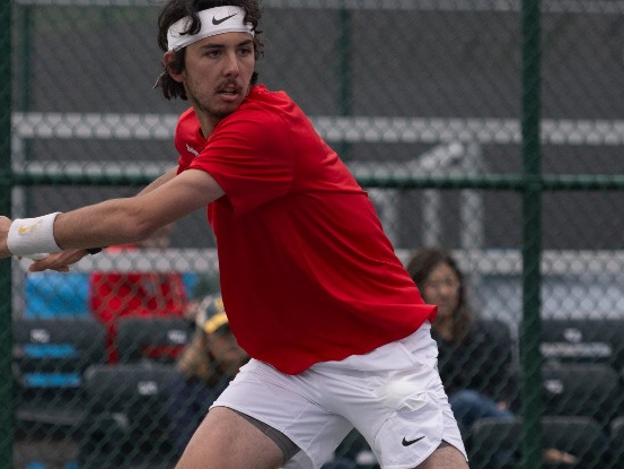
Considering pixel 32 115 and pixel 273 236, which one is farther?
pixel 32 115

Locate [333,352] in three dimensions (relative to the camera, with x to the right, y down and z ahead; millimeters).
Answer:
(58, 317, 7425)

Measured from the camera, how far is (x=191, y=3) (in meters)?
7.30

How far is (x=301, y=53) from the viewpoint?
19.0m

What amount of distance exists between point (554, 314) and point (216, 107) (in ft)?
25.8

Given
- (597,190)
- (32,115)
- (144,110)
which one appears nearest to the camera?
(597,190)

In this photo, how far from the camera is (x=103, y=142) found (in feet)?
68.8

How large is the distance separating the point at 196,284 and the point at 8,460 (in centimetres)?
448

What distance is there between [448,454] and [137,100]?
1441 centimetres

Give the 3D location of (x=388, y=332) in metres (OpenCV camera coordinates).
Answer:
(0.21, 0.26, 7.42)

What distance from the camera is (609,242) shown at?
21181mm

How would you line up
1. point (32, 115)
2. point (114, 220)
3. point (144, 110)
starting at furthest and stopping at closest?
point (144, 110) → point (32, 115) → point (114, 220)

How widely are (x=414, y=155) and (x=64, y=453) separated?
9.68 m

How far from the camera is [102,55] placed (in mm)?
19349

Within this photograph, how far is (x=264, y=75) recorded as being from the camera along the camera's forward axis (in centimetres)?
1900

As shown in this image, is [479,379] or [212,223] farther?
[479,379]

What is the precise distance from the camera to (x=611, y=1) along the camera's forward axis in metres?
19.2

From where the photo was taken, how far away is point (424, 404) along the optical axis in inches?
287

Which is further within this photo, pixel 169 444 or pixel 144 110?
pixel 144 110

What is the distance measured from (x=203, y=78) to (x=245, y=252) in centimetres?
48

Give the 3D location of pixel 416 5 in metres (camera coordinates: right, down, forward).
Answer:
(0.67, -1.47, 17.69)

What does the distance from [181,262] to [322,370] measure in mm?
4041

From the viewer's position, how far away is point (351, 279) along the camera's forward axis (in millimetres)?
7422
